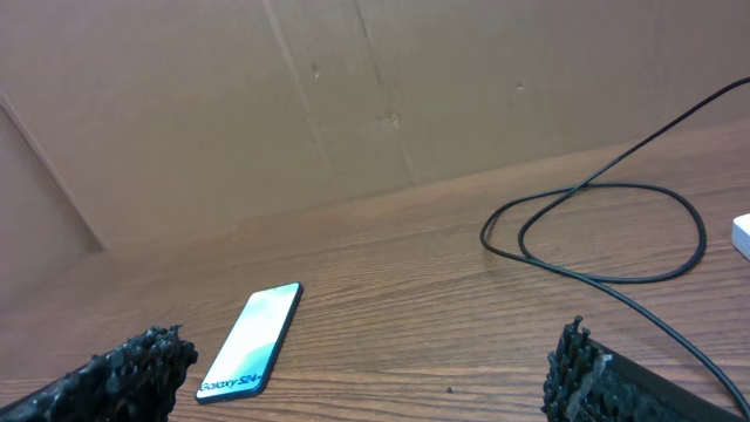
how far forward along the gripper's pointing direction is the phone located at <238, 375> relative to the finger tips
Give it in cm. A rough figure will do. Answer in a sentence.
Measured along the approach axis, the fingertips are short of the phone located at <238, 375> by 20cm.
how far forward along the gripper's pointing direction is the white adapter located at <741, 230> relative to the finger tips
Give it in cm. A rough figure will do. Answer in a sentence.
Measured along the approach axis, the fingertips are short of the white adapter located at <741, 230> by 20cm.
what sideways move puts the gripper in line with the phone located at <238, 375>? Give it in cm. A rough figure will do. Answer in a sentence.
The TCP must translate sideways to align with the phone located at <238, 375>, by 13cm left.
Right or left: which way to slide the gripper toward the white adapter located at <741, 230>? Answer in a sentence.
The side of the gripper that the white adapter located at <741, 230> is on is the right.
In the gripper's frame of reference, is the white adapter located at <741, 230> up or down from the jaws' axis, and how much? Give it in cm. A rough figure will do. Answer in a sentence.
The gripper's vertical error to the white adapter located at <741, 230>, expressed in its own frame, is 7cm down.
